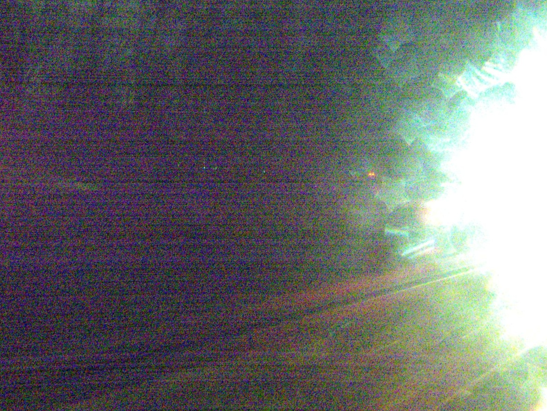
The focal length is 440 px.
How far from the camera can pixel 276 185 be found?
6408mm

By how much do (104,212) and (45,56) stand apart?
5.62ft

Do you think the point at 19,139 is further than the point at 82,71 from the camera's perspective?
No

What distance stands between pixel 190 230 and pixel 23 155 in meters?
2.79

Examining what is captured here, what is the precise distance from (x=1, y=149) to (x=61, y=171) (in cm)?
62

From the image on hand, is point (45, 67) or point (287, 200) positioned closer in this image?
point (45, 67)

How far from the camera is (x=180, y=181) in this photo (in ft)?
14.9

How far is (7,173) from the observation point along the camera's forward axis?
12.3 feet

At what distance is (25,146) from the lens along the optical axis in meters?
4.33

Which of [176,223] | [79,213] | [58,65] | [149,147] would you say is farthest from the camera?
[149,147]

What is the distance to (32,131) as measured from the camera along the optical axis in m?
4.01

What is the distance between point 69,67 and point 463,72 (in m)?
33.9

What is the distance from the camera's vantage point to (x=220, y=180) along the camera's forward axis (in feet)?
17.0

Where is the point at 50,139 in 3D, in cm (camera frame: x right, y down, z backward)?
(-210, -59, -405)

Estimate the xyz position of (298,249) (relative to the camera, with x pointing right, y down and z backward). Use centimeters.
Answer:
(56, 97, -1034)

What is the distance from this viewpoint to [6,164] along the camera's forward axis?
3990 mm

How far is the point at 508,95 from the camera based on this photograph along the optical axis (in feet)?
120

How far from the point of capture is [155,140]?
4752mm

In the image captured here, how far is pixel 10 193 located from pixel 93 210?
43.2 inches

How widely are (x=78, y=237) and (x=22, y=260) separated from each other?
330 cm

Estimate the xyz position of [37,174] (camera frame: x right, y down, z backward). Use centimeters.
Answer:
(-219, -27, -400)

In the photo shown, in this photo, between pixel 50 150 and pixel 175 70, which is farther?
pixel 175 70

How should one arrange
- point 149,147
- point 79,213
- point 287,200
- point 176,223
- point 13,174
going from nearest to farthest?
point 13,174
point 79,213
point 176,223
point 149,147
point 287,200
